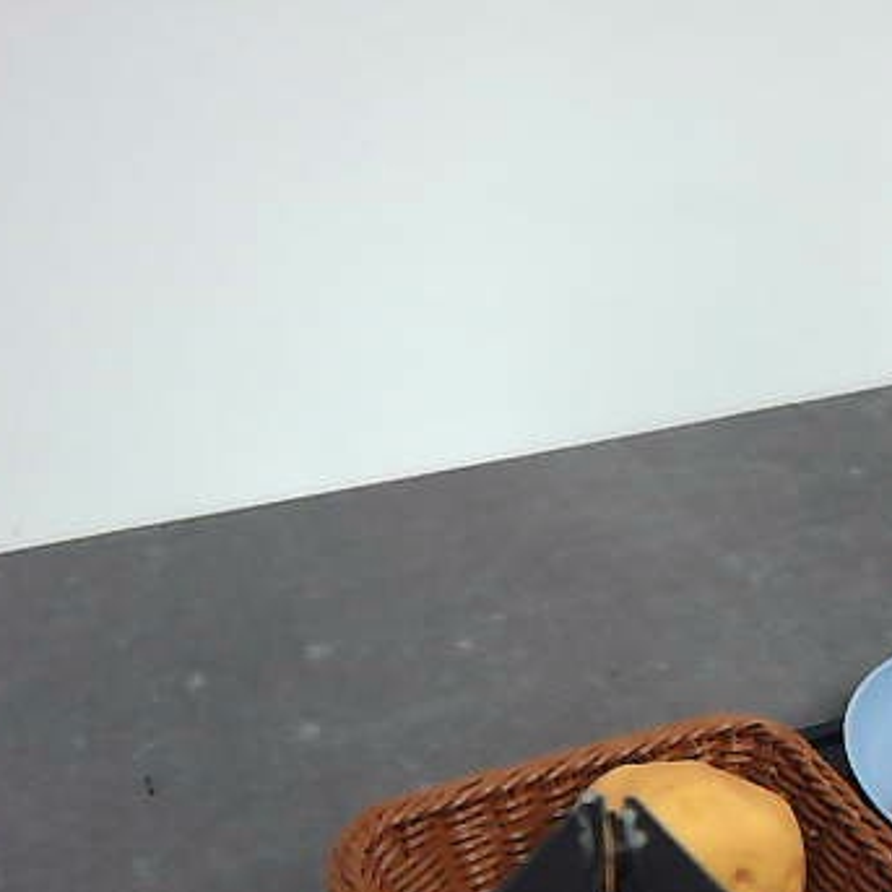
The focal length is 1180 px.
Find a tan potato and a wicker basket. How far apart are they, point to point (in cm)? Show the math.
Tan potato: at (737, 830), depth ≈ 43.3 cm
Wicker basket: at (414, 864), depth ≈ 45.3 cm
Offset in the image plane ≈ 12.3 cm
Depth offset = 45.3 − 43.3 = 2.0 cm
Total distance = √(offset in the image plane² + depth offset²) = √(12.3² + 2.0²) = 12.5 cm
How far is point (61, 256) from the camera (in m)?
0.69
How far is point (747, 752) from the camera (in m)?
0.49
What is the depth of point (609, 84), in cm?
76.8
